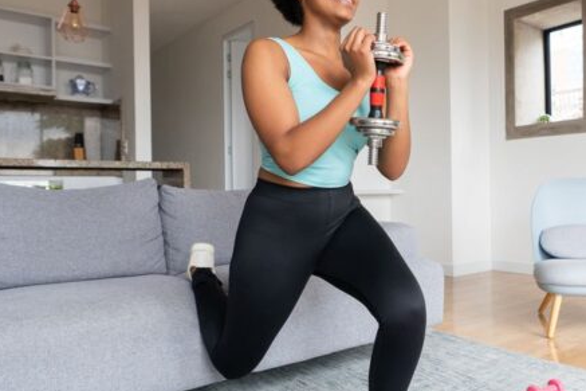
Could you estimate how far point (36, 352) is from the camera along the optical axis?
4.51 ft

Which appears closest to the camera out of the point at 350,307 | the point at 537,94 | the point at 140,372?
the point at 140,372

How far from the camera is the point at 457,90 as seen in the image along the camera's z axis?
15.0 ft

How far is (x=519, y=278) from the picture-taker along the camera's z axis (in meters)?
4.18

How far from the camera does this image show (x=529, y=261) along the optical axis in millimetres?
4449

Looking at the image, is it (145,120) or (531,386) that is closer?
(531,386)

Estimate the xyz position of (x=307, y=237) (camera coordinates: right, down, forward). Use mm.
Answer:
(35, 93, 1196)

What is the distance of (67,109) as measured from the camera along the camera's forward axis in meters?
5.42

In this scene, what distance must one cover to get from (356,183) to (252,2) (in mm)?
2325

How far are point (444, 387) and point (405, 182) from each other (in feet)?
10.8

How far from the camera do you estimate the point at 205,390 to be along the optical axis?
1.86 m

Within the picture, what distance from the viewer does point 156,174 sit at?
6264mm

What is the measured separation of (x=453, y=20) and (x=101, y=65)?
3.20 m

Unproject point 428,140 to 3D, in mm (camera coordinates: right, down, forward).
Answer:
(1212, -490, 4715)

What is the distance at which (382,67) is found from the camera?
3.96 feet

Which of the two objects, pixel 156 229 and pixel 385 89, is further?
pixel 156 229

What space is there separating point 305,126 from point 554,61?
428 cm

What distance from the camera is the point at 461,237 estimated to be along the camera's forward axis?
4.55 meters

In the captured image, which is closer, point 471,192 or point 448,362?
point 448,362

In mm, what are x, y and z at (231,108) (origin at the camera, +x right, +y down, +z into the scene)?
(-686, -988, 6239)

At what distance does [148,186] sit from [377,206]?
3.06 meters

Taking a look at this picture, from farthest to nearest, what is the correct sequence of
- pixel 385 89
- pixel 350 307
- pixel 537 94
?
pixel 537 94 → pixel 350 307 → pixel 385 89

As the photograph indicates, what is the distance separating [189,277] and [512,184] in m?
3.62
